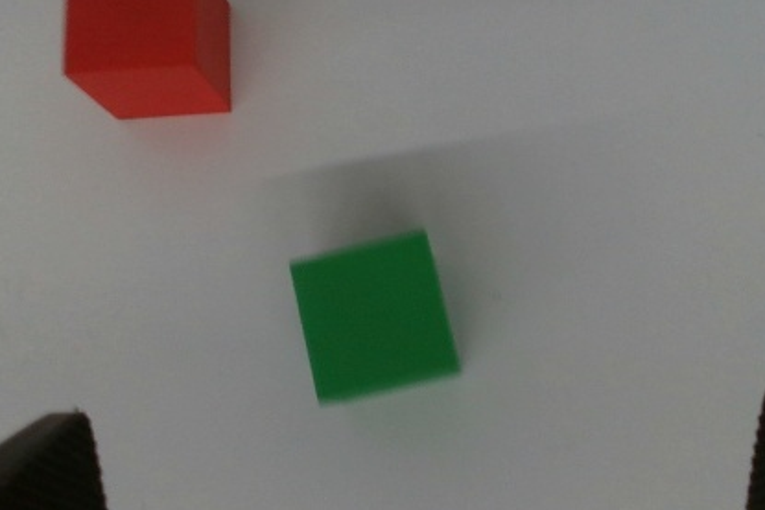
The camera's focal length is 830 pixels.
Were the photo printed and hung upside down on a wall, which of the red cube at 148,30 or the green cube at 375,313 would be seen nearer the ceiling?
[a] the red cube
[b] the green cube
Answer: [b] the green cube
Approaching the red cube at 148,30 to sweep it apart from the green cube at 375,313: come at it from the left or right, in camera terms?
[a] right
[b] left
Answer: [a] right
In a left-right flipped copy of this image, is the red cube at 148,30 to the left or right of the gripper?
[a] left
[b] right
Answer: [b] right
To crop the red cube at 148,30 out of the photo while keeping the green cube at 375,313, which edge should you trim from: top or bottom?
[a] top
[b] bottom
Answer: [a] top
